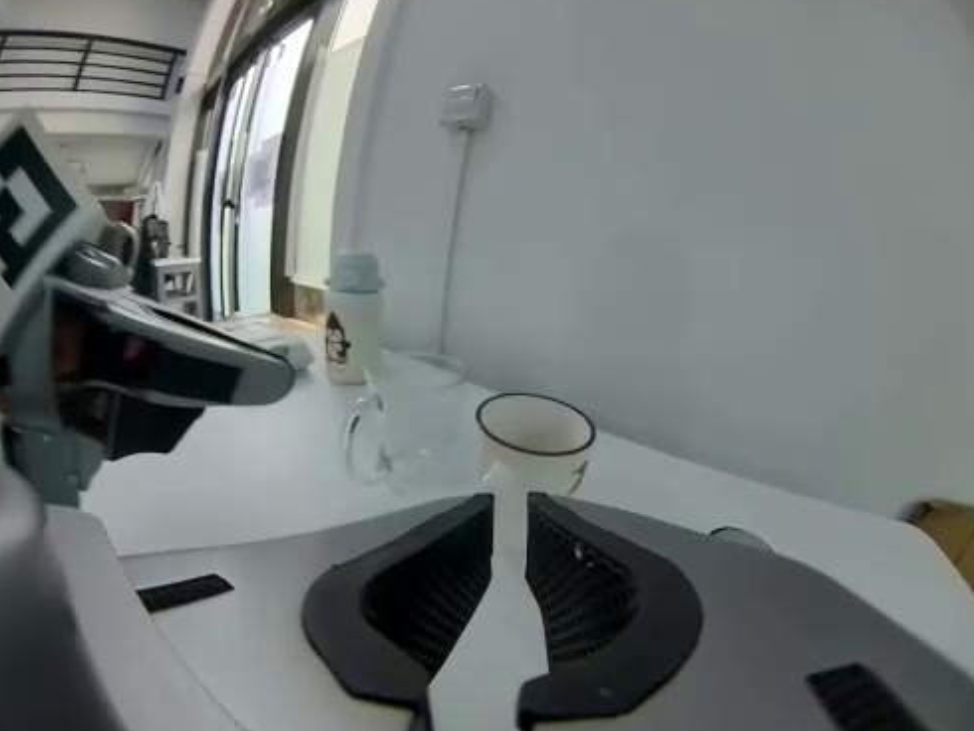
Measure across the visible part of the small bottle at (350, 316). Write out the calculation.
Physical size: about 7.2 cm
Edge pixels: (326, 316), (380, 316)
Size in pixels = 380 - 326 = 54 px
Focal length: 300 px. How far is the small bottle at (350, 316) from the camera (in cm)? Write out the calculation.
Distance = focal length * physical size / size in pixels = 300 * 7.2 / 54 = 40.0 cm
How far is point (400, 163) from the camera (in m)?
0.583
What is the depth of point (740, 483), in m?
0.274
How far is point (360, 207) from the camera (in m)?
0.651
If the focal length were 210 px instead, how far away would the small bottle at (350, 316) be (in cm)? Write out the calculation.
Distance = focal length * physical size / size in pixels = 210 * 7.2 / 54 = 28.0 cm
